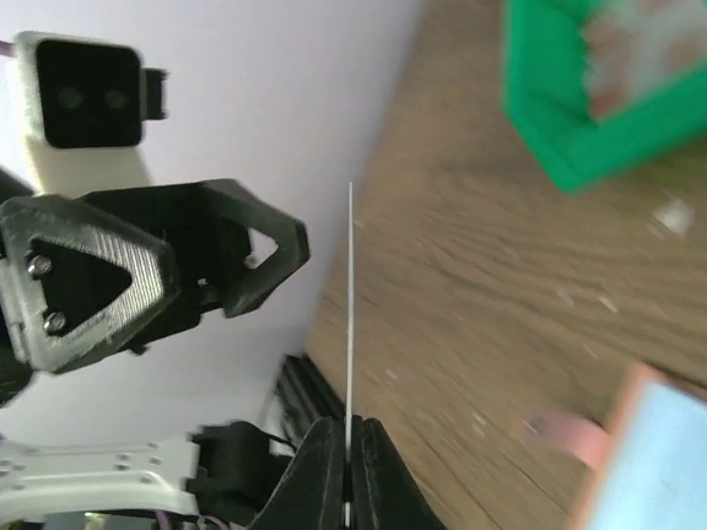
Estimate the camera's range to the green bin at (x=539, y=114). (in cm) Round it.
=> 30 centimeters
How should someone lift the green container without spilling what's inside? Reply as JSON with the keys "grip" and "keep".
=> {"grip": "the sides or rim", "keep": "level and upright"}
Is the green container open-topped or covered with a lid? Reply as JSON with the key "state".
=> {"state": "open-topped"}
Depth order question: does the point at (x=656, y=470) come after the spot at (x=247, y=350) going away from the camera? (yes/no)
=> no
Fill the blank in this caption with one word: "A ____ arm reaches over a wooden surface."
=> Robot
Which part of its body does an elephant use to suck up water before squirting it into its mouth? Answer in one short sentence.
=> An elephant uses its trunk.
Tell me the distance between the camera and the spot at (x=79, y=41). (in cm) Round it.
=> 19 centimeters
